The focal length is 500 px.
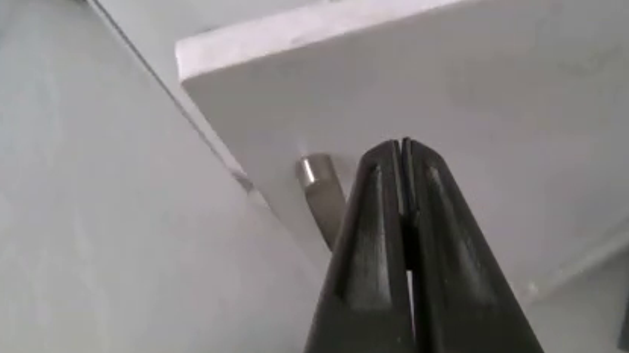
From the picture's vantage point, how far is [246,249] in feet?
3.40

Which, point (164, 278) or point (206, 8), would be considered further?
point (164, 278)

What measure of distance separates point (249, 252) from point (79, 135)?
0.50m

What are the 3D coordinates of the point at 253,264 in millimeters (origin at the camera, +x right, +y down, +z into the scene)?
(-119, 177, 1024)

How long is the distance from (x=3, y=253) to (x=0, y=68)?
0.48 metres

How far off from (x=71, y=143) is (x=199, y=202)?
1.143 feet

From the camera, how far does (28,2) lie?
136.6cm

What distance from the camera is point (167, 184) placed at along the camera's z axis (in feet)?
3.66

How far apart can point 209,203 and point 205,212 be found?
0.02m

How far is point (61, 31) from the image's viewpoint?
131.3 cm

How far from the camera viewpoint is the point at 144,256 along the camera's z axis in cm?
106.8

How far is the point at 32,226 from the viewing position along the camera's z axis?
1137 mm

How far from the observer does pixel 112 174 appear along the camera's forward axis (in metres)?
1.15

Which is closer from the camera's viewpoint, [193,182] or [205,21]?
[205,21]

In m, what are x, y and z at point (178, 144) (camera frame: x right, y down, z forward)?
(-0.297, -0.071, 1.145)

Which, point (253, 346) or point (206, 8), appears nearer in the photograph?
point (206, 8)

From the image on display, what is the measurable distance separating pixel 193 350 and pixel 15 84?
2.613 ft

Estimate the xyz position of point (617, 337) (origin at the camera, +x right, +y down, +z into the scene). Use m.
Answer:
(0.549, 0.292, 0.845)

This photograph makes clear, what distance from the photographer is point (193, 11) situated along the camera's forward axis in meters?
0.46

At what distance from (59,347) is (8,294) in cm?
16.9

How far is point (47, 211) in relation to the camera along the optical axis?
114.4cm
